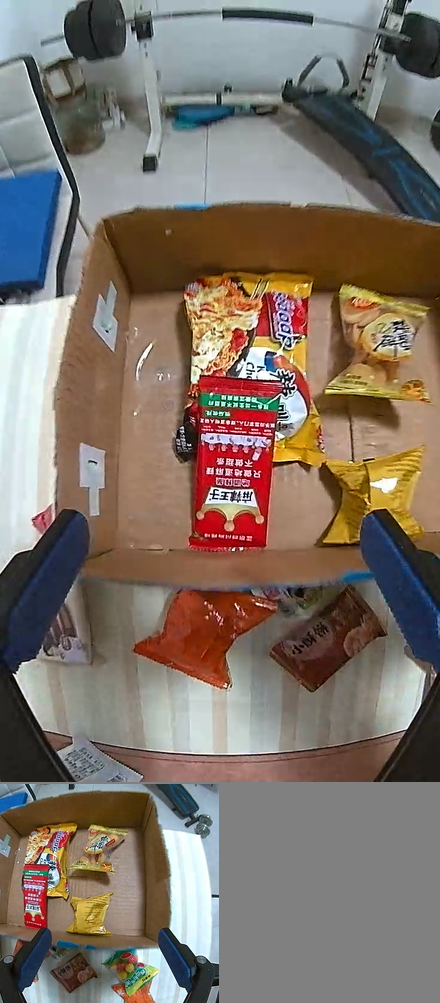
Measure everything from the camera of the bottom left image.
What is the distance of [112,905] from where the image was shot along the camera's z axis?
27.4 cm

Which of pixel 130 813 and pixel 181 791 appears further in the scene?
pixel 181 791

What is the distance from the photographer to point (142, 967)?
0.776ft

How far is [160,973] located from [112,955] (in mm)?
107

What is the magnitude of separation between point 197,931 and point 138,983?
0.162 meters

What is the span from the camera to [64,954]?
0.869 feet

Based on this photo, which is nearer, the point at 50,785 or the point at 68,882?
the point at 68,882

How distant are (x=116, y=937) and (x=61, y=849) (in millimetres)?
190

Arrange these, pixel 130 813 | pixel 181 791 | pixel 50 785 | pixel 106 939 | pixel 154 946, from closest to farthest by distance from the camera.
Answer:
pixel 154 946 → pixel 106 939 → pixel 130 813 → pixel 181 791 → pixel 50 785

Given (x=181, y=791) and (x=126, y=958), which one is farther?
(x=181, y=791)

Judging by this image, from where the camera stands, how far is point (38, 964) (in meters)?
0.080

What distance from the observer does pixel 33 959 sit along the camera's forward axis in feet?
0.241

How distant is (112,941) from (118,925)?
0.233 ft

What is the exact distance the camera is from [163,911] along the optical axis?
0.606ft

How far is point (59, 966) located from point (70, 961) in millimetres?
31

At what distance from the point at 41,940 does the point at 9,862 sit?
11.83 inches

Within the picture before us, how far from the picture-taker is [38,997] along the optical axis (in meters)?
0.251

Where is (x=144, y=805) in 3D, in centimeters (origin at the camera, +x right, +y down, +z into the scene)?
(6.7, -16.4, 23.0)

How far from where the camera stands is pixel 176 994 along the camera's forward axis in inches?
9.44

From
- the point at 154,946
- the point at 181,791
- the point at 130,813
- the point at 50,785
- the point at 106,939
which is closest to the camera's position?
the point at 154,946

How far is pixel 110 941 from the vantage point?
19.7cm

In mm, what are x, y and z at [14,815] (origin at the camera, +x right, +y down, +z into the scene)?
(-207, -171, 234)

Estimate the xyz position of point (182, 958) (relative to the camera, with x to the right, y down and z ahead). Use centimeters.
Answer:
(4.3, 3.9, 7.2)
